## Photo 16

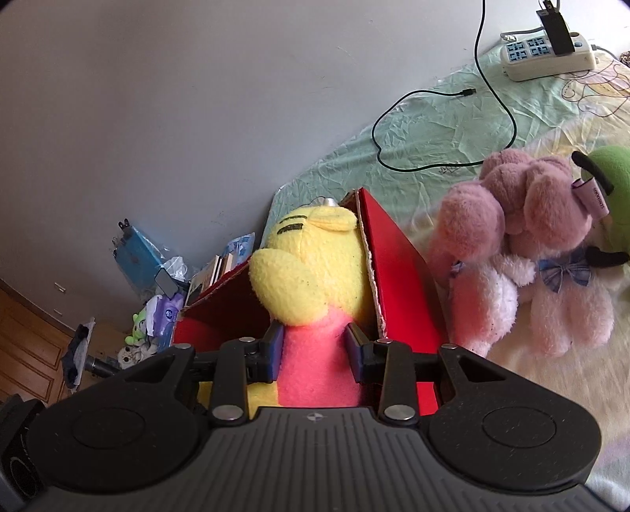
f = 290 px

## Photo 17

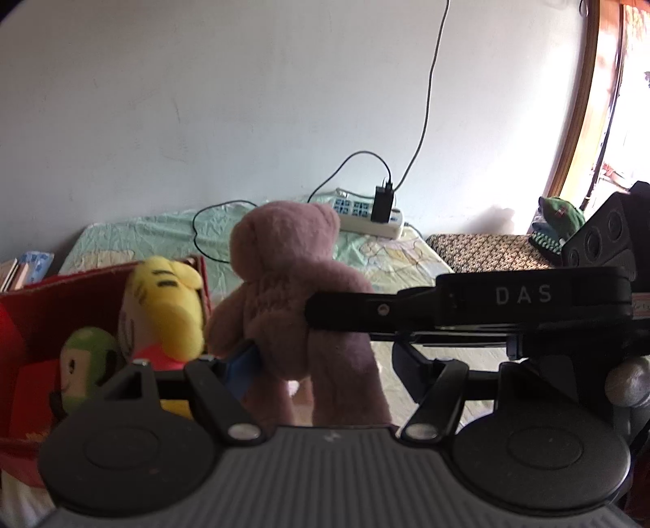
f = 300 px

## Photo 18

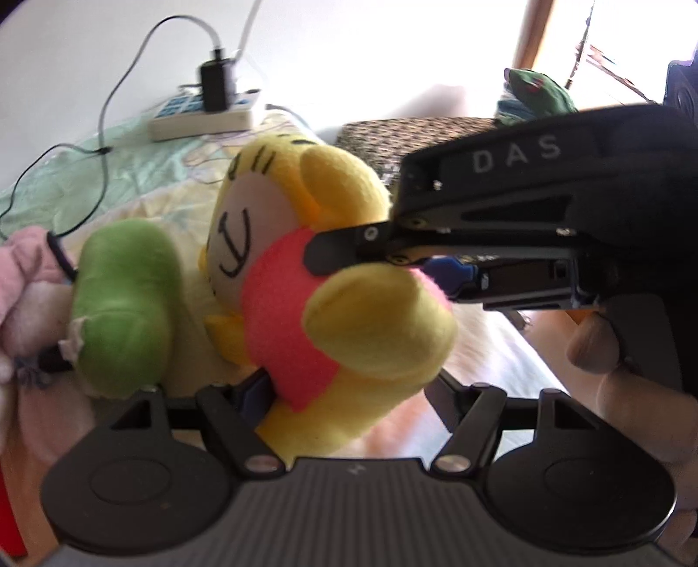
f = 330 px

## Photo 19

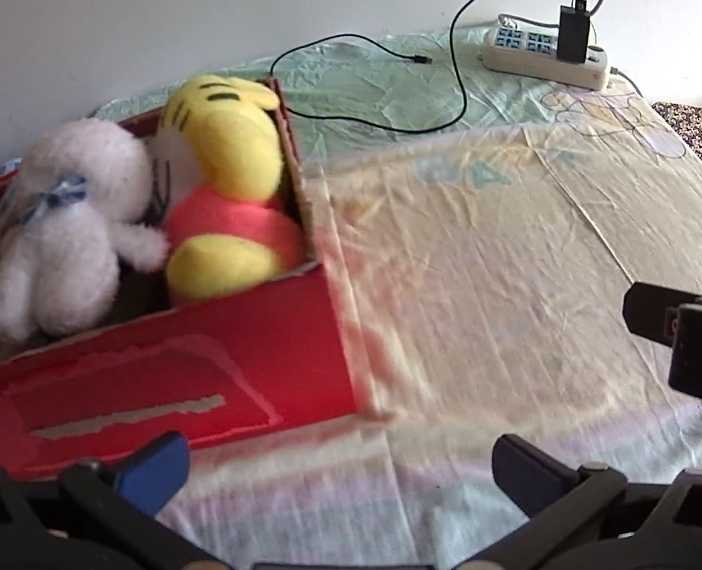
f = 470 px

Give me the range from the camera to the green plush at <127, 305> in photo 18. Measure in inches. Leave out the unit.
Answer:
4.8
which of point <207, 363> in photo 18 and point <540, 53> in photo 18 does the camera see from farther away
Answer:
point <540, 53> in photo 18
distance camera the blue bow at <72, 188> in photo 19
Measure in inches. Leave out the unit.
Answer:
7.2
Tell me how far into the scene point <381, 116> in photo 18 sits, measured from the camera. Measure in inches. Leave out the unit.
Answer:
28.6
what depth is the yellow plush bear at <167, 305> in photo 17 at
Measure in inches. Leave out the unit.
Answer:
7.4
